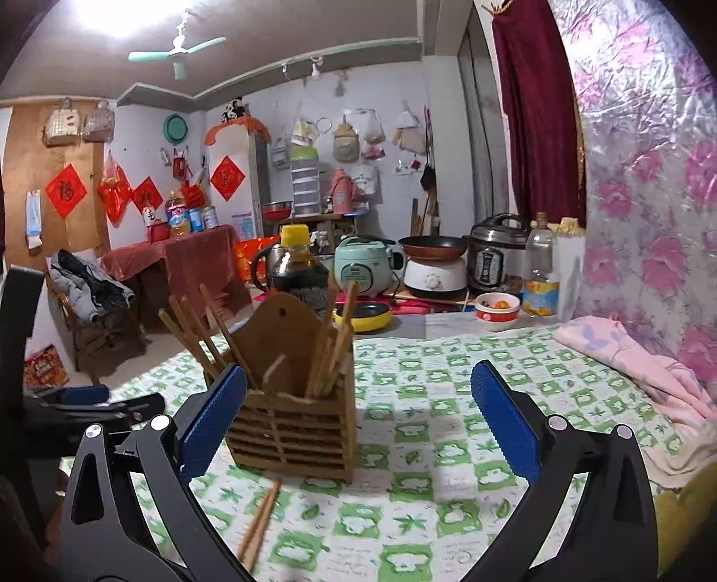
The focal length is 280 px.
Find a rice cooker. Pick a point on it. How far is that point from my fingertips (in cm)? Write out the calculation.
Where the fingertips would meet: pixel (361, 362), depth: about 12.9 cm
Rice cooker: pixel (367, 261), depth: about 94.2 cm
Forward = object depth - fingertip depth = 94.2 - 12.9 = 81.3 cm
Right of the fingertips: about 2.7 cm
Down from the fingertips: about -12.3 cm
Straight-line distance = sqrt(forward^2 + right^2 + down^2) = sqrt(81.3^2 + 2.7^2 + (-12.3)^2) = 82.3 cm
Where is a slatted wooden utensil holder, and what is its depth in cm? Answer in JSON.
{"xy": [282, 431], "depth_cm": 23.3}
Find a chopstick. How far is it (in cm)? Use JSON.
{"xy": [237, 356], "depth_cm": 27.8}
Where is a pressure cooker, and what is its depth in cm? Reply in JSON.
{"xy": [496, 245], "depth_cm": 81.6}
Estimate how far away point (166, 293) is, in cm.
163.8
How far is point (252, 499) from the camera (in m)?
0.207
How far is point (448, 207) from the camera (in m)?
2.126
